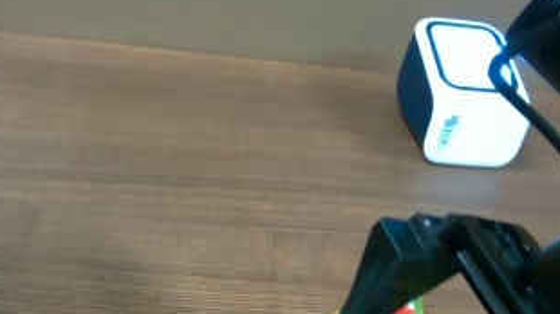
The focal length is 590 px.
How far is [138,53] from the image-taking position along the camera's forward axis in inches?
23.82

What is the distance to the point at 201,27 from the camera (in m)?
0.62

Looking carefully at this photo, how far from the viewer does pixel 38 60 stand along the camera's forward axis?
0.56 metres

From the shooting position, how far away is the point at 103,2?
1.944ft

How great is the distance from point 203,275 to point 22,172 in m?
0.16

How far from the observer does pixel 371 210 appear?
0.46m

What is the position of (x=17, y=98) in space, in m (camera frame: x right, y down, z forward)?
(-0.230, -0.052, 0.494)

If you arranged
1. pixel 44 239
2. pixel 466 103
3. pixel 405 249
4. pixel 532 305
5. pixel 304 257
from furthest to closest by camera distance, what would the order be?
pixel 466 103
pixel 304 257
pixel 44 239
pixel 405 249
pixel 532 305

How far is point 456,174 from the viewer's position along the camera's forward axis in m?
0.53

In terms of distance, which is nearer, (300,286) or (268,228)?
(300,286)

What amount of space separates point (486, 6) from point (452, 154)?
0.20 meters

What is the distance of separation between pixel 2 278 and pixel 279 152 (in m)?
0.25

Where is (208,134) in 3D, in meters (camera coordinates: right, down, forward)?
(-0.063, -0.019, 0.505)

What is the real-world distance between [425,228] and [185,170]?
0.24m

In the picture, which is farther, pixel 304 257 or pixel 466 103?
pixel 466 103

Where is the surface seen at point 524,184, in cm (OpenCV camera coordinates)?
(20.8, 2.6, 53.2)

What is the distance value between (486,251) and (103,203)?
27.0cm

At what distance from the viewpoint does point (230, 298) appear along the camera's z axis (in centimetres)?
35.7

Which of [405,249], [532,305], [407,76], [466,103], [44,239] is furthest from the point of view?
[407,76]

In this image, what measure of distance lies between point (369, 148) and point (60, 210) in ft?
0.90

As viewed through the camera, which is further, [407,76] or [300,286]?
[407,76]

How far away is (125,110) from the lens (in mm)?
510

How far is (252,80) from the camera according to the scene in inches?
23.63
